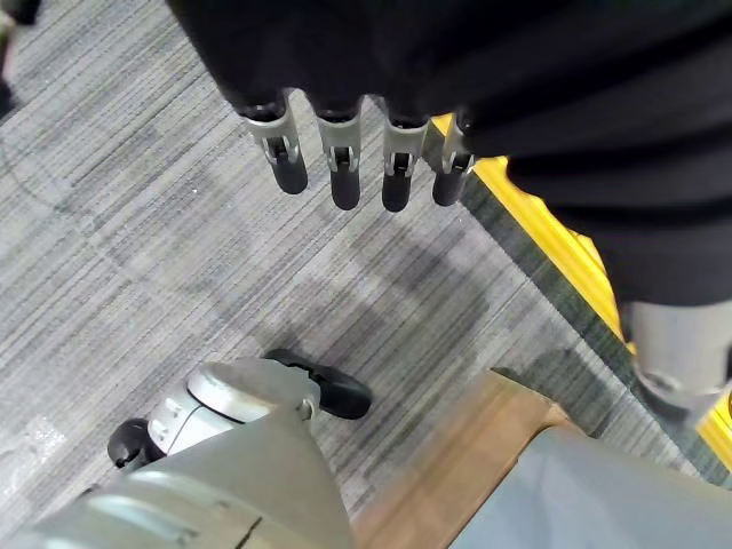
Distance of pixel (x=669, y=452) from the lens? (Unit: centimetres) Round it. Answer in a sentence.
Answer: Seen from the camera, pixel (x=669, y=452) lies at a depth of 67 centimetres.
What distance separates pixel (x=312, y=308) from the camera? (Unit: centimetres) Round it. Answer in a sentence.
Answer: The distance between the lens and pixel (x=312, y=308) is 58 centimetres.
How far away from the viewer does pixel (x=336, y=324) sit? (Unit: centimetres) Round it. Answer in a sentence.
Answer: Measured from the camera, pixel (x=336, y=324) is 59 centimetres away.
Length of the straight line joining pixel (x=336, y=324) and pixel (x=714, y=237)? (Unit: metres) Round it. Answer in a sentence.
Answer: The direct distance between pixel (x=336, y=324) and pixel (x=714, y=237) works out to 0.54 metres.
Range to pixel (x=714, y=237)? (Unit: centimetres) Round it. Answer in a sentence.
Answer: Pixel (x=714, y=237) sits 7 centimetres from the camera.
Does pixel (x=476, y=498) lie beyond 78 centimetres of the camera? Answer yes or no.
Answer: No
